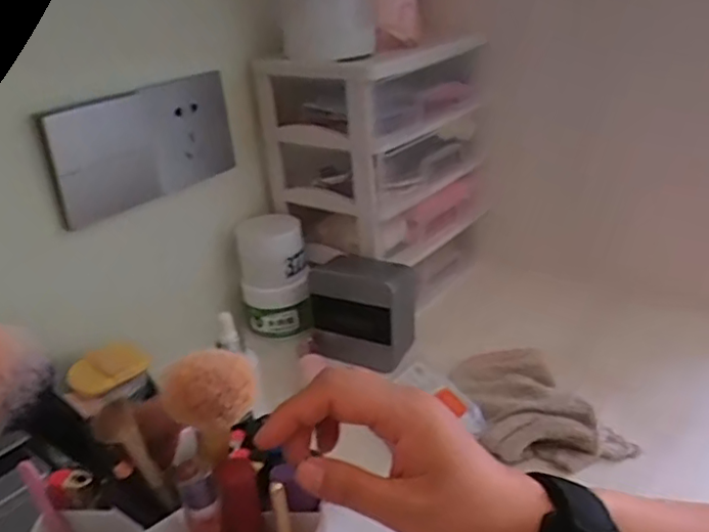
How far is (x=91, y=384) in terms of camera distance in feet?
1.464

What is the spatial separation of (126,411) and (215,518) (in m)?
0.069

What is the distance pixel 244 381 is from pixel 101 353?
26.7 cm

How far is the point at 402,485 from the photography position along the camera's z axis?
0.278 metres

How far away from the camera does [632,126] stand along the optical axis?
0.578m

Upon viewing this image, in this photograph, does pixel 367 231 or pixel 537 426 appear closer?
pixel 537 426

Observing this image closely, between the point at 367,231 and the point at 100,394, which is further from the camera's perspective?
the point at 367,231

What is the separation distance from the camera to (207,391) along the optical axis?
0.240m

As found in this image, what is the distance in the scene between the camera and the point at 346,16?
54.2 cm

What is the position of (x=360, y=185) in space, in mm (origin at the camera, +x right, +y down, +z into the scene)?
(5, -70, 552)

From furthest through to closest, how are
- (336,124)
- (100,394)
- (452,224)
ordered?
(452,224), (336,124), (100,394)

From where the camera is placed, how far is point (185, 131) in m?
0.534

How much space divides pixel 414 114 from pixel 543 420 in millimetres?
285

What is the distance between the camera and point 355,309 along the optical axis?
545 millimetres

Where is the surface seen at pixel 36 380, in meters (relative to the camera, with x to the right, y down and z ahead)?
(-0.124, 0.045, 0.246)

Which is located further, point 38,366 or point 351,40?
point 351,40

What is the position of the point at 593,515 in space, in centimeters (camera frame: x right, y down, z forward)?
(10.9, 11.3, 28.6)

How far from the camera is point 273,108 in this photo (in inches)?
22.49

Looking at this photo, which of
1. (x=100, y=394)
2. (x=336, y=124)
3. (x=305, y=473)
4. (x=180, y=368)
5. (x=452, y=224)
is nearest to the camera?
(x=180, y=368)

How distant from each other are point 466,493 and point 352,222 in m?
0.335

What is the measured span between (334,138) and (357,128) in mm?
26

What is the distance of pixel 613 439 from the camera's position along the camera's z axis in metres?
0.454

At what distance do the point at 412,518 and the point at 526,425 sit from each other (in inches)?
7.71
